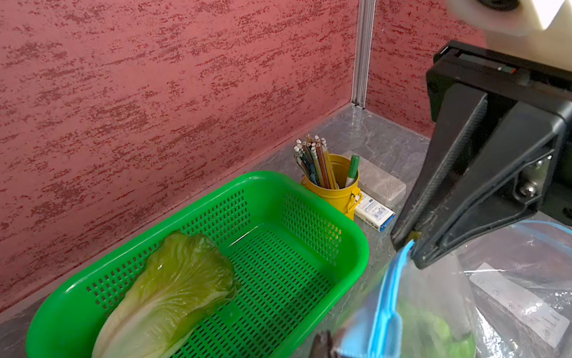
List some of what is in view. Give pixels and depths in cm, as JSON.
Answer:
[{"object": "small box", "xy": [373, 210], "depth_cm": 61.4}, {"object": "green basket", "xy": [195, 217], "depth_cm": 53.1}, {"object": "yellow pencil cup", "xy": [330, 185], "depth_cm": 53.7}]

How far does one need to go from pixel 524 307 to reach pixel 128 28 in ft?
2.34

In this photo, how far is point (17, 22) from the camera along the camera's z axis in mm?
413

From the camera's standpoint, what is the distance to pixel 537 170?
13.7 centimetres

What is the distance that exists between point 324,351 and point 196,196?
665 mm

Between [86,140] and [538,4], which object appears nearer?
[538,4]

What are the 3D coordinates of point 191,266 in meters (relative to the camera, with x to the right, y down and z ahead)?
(-0.118, 0.106, 0.452)

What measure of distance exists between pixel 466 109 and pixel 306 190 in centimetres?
40.1

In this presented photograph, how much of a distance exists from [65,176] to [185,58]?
24.5 cm

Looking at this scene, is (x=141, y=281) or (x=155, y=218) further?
(x=155, y=218)

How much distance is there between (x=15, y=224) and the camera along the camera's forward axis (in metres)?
0.52

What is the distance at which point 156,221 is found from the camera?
0.68 metres

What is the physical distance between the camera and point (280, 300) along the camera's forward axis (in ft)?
1.66

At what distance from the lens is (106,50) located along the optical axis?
0.48 m

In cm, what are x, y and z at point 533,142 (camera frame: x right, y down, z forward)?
(10.5, -1.4, 12.2)

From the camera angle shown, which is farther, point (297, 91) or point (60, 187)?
point (297, 91)

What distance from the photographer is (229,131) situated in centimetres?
70.4

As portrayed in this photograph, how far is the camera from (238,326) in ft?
1.59
